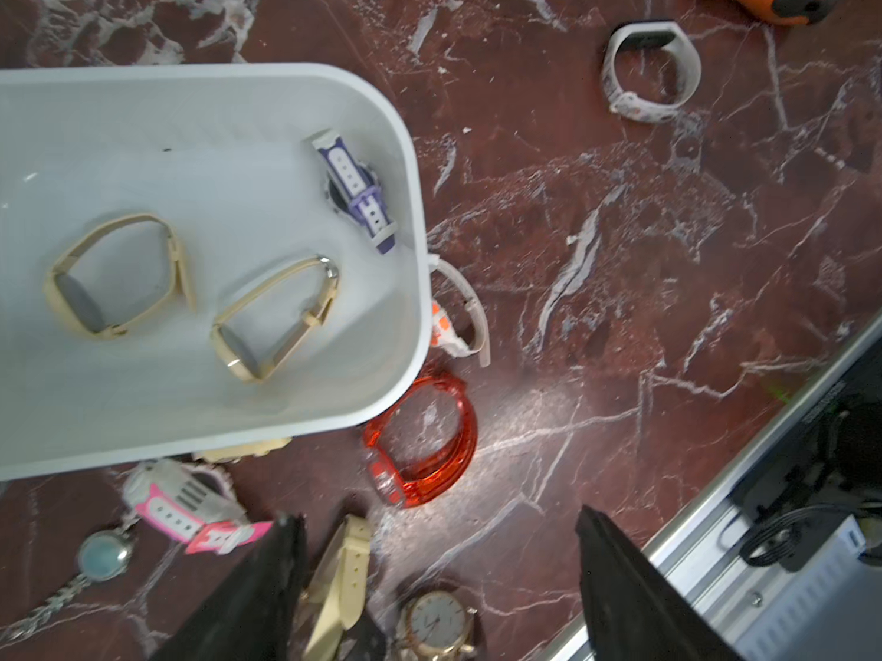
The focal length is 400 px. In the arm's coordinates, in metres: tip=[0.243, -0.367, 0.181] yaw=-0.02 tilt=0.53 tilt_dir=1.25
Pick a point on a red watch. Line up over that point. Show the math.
Red watch: pixel (421, 437)
Spot straight below the gripper: (396, 398)
Error right in the image ~ 0.016 m
Error up in the image ~ -0.025 m
Image right, in the arm's axes = (cos(yaw), sin(yaw)) = (cos(-0.02), sin(-0.02)) = (1.000, -0.020)
Image up, in the arm's axes = (-sin(yaw), cos(yaw)) = (0.020, 1.000)
Move = error right * image right + error up * image up = 0.016 * (1.000, -0.020) + (-0.025) * (0.020, 1.000) = (0.015, -0.025) m
Target = tip + move = (0.243, -0.367) + (0.015, -0.025) = (0.258, -0.392) m
Length of the move = sqrt(0.015**2 + (-0.025)**2) = 0.029 m
Lined up before moving (within 0.02 m)? 0.029 >= 0.02, so no
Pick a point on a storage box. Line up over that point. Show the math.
Storage box: pixel (121, 74)
Spot straight below the gripper: (396, 398)
Error right in the image ~ -0.130 m
Error up in the image ~ 0.153 m
Image right, in the arm's axes = (cos(yaw), sin(yaw)) = (cos(-0.02), sin(-0.02)) = (1.000, -0.020)
Image up, in the arm's axes = (-sin(yaw), cos(yaw)) = (0.020, 1.000)
Move = error right * image right + error up * image up = -0.130 * (1.000, -0.020) + 0.153 * (0.020, 1.000) = (-0.127, 0.156) m
Target = tip + move = (0.243, -0.367) + (-0.127, 0.156) = (0.116, -0.211) m
Length of the move = sqrt((-0.127)**2 + 0.156**2) = 0.201 m
Lined up before moving (within 0.02 m)? 0.201 >= 0.02, so no
